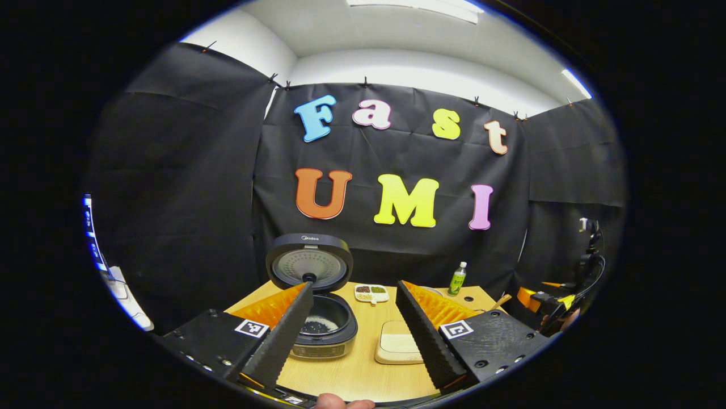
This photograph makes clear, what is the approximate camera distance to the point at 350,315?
0.380 metres

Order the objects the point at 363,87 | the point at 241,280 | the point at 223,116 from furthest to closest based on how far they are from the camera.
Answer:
the point at 363,87 > the point at 241,280 > the point at 223,116

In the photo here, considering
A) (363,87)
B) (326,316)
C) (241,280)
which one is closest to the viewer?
(326,316)

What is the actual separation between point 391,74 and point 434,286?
1587 millimetres

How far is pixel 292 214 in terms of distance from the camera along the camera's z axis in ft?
3.068

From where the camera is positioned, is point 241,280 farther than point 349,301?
Yes

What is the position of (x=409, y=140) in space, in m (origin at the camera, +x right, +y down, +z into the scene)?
(0.259, -0.404, 0.901)

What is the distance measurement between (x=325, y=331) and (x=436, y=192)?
86.5 centimetres

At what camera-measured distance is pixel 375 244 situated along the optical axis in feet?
3.028

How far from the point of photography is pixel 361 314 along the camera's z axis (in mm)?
560

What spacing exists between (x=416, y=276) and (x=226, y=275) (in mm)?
1057

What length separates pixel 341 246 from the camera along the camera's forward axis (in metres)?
0.391

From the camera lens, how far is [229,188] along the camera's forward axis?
757 mm

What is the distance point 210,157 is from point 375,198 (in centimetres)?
88.6

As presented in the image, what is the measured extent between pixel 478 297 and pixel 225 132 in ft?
5.185

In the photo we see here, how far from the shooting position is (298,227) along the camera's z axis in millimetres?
935

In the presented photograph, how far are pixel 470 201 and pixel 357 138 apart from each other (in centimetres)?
73.1

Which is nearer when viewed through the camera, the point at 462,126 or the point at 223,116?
the point at 223,116

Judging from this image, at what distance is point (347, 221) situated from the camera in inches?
36.88

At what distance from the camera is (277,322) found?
7.3 cm

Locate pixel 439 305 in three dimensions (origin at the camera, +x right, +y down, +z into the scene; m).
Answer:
(0.052, 0.075, 0.095)

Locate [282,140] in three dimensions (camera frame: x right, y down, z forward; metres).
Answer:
(-0.466, -0.440, 0.935)

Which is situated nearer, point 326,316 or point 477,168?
point 326,316
